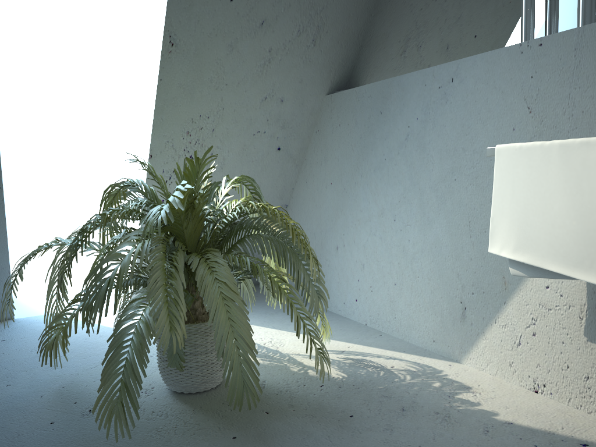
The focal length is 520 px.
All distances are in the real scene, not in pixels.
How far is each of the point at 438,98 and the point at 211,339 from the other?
1.32 metres

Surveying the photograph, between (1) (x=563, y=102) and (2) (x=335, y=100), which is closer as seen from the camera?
(1) (x=563, y=102)

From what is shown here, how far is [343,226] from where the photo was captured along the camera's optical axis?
2815mm

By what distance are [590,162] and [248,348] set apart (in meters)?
1.09

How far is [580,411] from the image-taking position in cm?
168

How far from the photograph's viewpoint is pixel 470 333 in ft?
6.81

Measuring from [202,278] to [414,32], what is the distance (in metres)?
1.57

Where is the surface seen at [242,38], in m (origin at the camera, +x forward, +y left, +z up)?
(2.44, 0.26, 0.87)

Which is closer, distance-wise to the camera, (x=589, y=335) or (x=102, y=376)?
(x=102, y=376)

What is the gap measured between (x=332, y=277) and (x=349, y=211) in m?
0.43

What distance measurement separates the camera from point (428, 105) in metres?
2.19

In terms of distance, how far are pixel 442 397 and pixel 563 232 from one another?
723 mm

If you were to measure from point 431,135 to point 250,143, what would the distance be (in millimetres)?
1083

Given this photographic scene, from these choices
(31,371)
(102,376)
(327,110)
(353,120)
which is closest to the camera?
(102,376)

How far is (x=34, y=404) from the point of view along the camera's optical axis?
185cm

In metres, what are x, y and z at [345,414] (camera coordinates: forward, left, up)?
(1.71, -0.16, -0.63)

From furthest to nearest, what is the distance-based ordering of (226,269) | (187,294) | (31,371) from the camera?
(31,371) > (187,294) > (226,269)

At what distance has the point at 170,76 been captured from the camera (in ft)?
7.93

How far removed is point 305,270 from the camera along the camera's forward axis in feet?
6.15

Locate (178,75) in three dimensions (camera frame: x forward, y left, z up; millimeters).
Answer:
(2432, 564, 698)

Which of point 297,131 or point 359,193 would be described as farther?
point 297,131

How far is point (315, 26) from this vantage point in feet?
8.41

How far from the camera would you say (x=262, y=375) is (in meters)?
2.05
